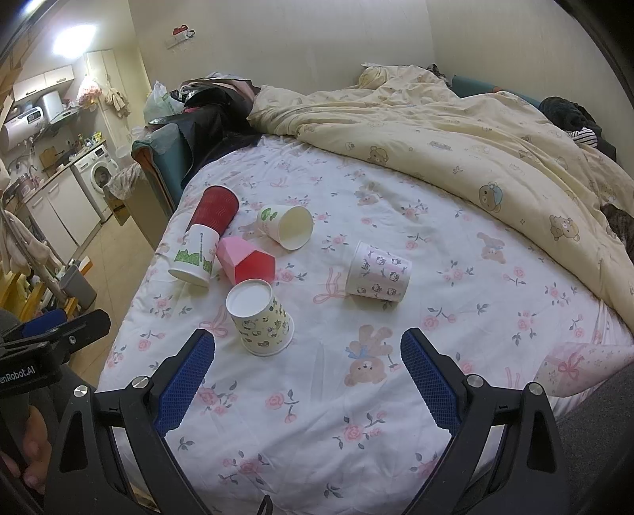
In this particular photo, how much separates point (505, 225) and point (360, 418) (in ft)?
1.30

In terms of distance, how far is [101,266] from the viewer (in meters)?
1.38

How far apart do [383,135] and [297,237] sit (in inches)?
14.16

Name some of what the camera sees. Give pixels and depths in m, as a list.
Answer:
- red ribbed cup [213,207]: 0.432 m
- green-and-white paper cup [193,256]: 0.324 m
- pink faceted cup [247,260]: 0.308 m

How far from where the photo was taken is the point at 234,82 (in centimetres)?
103.3

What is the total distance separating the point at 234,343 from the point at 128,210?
970mm

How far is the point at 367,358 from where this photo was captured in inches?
9.65

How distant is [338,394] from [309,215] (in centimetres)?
27.1

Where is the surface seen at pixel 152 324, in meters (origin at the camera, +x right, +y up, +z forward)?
(-0.234, -0.093, 0.309)

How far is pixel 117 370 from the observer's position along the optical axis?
0.23 m

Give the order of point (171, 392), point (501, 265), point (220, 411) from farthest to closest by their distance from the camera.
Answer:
1. point (501, 265)
2. point (220, 411)
3. point (171, 392)

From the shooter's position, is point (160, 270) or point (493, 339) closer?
point (493, 339)

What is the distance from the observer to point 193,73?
1.13 metres

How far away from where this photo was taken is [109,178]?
2.03 metres

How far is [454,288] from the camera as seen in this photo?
28.3cm

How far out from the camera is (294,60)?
46.61 inches

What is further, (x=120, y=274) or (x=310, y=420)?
(x=120, y=274)

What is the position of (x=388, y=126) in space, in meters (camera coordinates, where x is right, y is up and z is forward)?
(0.214, 0.360, 0.545)
